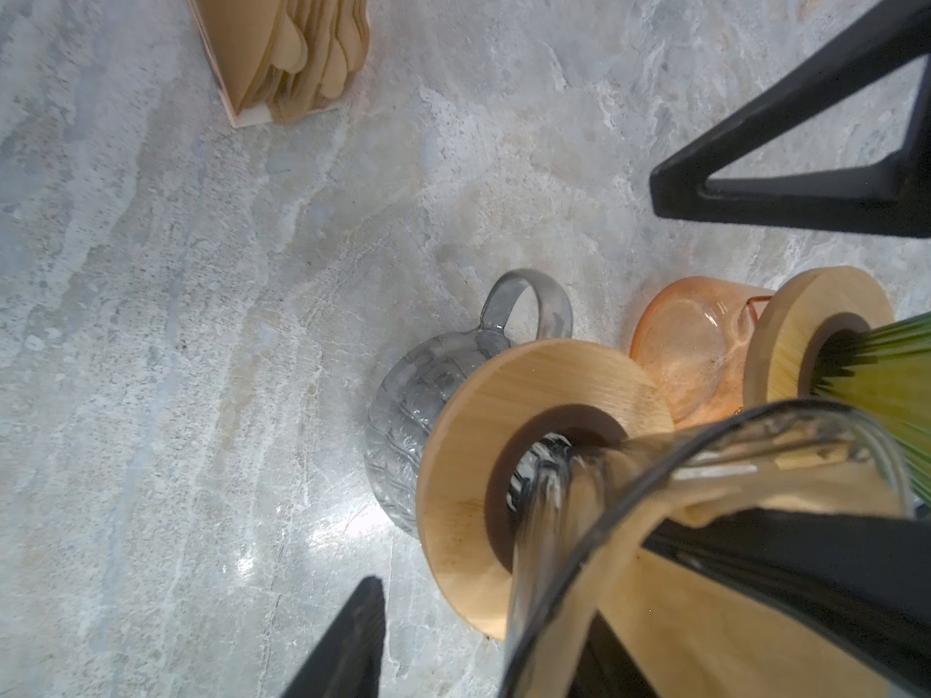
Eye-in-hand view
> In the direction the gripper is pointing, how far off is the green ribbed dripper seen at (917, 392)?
65 mm forward.
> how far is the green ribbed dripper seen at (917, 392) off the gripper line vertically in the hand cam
Should be 12 mm up.
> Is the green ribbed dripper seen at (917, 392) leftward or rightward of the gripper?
Hmm, right.
